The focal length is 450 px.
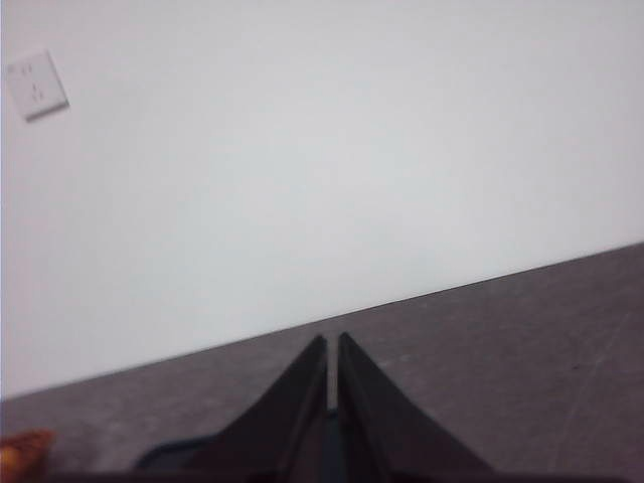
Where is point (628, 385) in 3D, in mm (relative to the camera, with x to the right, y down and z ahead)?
(266, 130, 406)

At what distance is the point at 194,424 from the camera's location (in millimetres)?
577

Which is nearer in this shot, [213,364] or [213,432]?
[213,432]

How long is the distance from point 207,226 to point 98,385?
1.151ft

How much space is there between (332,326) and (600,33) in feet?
1.90

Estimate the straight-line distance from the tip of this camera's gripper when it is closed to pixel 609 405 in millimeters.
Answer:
375

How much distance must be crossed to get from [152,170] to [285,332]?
35.2 cm

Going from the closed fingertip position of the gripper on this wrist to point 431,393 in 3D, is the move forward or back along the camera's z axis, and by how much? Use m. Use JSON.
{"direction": "forward", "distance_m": 0.362}

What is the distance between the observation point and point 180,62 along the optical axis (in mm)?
708

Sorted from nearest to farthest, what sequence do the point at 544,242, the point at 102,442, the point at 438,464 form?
the point at 438,464
the point at 102,442
the point at 544,242

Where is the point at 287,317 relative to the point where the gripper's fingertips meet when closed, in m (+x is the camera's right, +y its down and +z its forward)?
(-0.076, 0.105, 0.667)

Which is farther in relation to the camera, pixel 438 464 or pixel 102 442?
pixel 102 442

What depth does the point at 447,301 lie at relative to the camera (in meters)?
0.69

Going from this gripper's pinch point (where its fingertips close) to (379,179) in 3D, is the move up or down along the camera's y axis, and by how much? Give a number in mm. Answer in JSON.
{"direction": "up", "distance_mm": 125}

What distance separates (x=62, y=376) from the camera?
0.86 meters

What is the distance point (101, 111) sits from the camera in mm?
740

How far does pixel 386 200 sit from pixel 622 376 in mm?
399

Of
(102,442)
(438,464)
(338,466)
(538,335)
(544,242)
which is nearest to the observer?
(438,464)

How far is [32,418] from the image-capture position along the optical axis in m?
0.76

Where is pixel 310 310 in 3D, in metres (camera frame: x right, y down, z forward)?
(-0.034, 0.121, 0.782)

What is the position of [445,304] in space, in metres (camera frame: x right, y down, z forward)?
(0.174, 0.097, 0.688)

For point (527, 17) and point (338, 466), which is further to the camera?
point (527, 17)

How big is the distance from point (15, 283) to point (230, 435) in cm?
94.6

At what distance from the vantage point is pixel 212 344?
2.687ft

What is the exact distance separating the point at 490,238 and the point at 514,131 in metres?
0.17

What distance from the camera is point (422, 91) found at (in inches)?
26.61

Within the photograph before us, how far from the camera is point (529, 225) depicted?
70.1cm
